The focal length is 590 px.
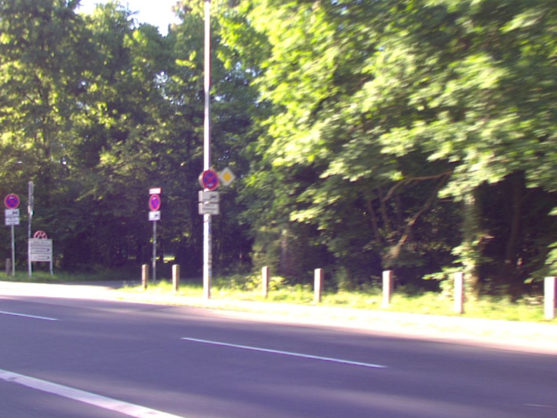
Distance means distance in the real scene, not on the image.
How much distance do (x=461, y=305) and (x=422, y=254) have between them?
3.39m

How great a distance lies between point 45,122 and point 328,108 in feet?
47.8

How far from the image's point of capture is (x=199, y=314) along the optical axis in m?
11.5

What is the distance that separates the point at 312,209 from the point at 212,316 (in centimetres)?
737

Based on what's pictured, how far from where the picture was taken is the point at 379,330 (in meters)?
9.74

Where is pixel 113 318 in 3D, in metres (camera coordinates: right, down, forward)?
(-3.05, 1.98, 10.56)

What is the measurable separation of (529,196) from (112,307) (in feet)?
43.8

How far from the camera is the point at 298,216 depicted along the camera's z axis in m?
17.2

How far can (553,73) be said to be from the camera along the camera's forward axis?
11098mm

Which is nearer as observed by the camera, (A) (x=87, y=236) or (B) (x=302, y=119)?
(B) (x=302, y=119)

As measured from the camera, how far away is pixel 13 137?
83.0 feet

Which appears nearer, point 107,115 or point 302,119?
point 302,119

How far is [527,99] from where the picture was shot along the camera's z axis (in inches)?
419

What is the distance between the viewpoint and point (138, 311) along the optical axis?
11.7 meters

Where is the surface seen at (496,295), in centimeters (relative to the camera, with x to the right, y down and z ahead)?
(532, 210, 1569)

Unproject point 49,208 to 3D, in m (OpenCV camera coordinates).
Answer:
(-11.09, -0.06, 27.33)

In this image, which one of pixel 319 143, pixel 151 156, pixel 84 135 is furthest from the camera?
pixel 84 135

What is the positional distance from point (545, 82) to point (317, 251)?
902 centimetres

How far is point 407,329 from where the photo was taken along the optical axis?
9.94 m

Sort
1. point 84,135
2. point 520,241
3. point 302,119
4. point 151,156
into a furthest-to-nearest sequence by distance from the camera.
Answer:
point 84,135, point 151,156, point 520,241, point 302,119

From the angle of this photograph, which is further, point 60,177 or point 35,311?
point 60,177

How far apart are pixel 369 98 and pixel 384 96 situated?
2128 millimetres

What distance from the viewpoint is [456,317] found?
1321 cm
